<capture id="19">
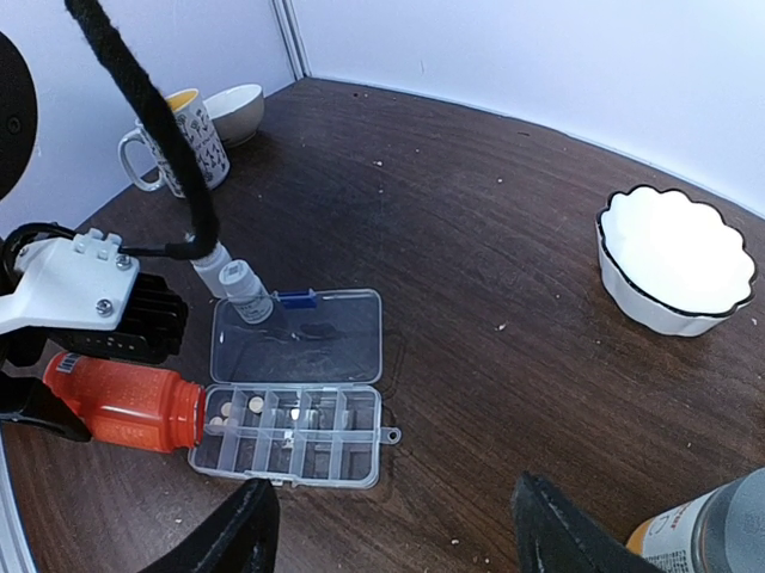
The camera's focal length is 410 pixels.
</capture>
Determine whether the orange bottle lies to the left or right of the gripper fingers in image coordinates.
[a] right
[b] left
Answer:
b
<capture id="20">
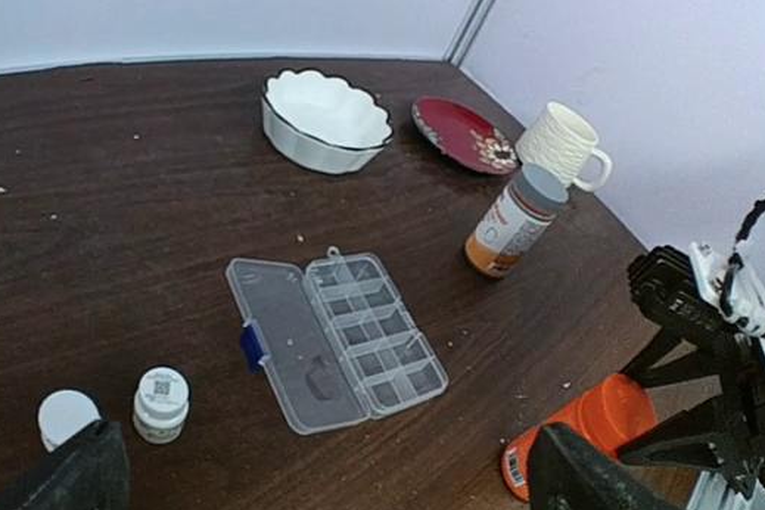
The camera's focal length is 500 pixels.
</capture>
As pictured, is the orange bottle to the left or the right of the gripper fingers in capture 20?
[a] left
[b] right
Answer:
b
